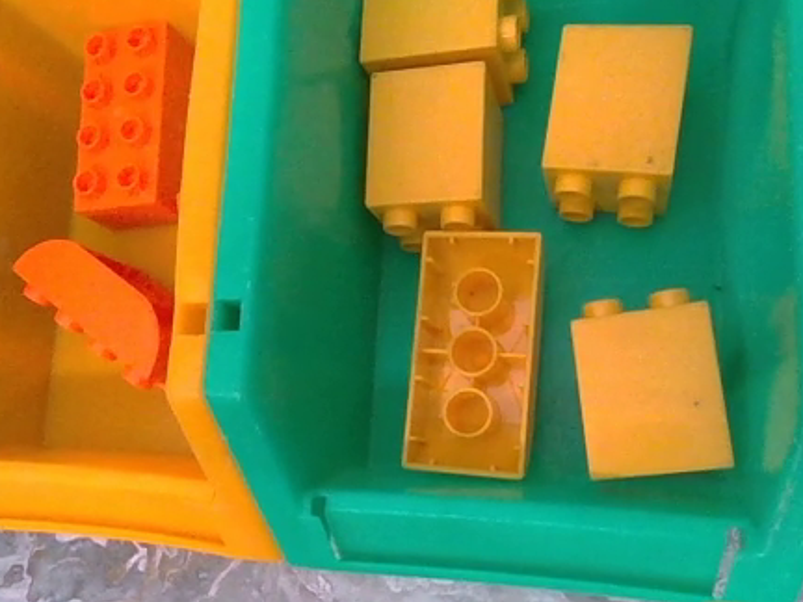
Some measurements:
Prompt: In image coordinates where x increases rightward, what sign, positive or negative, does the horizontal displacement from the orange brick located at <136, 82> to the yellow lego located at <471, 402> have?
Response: Positive.

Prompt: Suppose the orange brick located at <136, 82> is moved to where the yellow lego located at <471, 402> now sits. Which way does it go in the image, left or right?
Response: Right.

